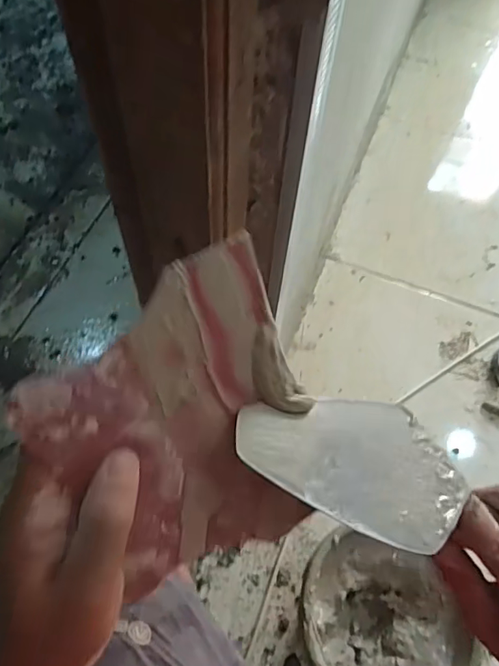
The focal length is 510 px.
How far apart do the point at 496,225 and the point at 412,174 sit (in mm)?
219

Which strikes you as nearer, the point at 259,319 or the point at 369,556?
the point at 259,319

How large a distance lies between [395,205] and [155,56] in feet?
3.100

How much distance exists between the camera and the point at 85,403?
0.769 feet

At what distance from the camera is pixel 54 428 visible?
0.228 m

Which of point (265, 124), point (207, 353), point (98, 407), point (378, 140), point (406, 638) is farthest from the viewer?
point (378, 140)

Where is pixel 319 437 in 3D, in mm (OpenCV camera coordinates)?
(39, 58, 285)

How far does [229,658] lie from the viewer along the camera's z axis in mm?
536

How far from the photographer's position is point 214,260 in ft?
0.825

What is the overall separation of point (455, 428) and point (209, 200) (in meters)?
0.741

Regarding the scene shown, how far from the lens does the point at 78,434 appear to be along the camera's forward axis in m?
0.237

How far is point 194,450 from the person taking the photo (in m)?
0.275

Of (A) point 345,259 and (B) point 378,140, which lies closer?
(A) point 345,259

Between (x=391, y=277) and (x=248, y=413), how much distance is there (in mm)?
841

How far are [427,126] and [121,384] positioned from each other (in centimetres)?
122.9

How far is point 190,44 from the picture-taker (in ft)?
0.839

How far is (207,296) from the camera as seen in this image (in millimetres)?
255

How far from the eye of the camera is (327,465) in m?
0.276

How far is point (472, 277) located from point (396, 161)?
340 millimetres

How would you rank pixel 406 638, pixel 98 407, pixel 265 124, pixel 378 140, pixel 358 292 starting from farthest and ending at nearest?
pixel 378 140 → pixel 358 292 → pixel 406 638 → pixel 265 124 → pixel 98 407

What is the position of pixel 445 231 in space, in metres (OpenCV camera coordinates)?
(0.421, -0.218, 1.096)

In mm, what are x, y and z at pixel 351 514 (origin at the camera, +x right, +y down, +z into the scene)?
(52, 92, 261)

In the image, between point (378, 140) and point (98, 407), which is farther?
point (378, 140)
